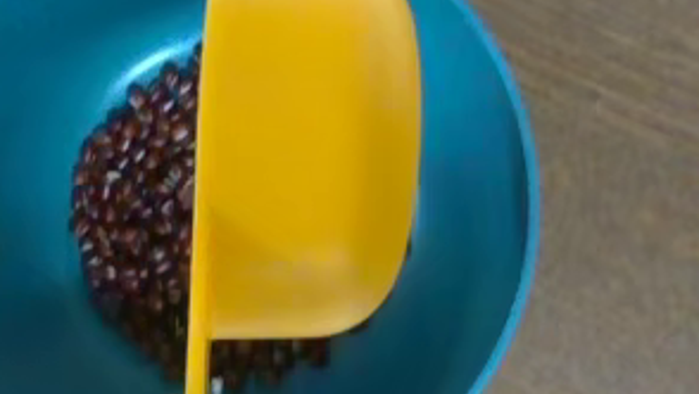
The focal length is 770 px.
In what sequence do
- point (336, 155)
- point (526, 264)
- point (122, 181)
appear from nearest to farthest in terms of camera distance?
point (336, 155) → point (526, 264) → point (122, 181)

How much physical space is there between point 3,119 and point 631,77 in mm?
225

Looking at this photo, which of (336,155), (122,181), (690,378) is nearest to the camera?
(336,155)

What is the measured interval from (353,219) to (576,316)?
0.208 metres

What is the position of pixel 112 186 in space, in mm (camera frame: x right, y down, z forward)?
(-81, -4, 257)

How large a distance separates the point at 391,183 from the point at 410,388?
0.412 feet

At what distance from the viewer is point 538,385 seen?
11.49 inches

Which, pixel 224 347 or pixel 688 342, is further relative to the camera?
pixel 688 342

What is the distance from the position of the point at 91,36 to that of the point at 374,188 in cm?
16.8

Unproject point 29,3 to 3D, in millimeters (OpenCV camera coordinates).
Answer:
(-94, -57, 213)

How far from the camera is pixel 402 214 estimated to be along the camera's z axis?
11.1cm

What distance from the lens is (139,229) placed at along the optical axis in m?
0.256

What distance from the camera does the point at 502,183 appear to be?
20.8 cm

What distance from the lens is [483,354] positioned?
197 mm

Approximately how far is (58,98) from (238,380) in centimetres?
11.2

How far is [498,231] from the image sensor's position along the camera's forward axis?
0.690ft

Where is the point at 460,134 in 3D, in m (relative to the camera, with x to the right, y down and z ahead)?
(0.030, -0.018, 0.225)

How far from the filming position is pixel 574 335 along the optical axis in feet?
0.964

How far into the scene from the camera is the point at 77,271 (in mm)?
256

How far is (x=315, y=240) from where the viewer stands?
0.104 metres

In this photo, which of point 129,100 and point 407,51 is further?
point 129,100

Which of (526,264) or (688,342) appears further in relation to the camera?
(688,342)

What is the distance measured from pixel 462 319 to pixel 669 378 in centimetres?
11.2
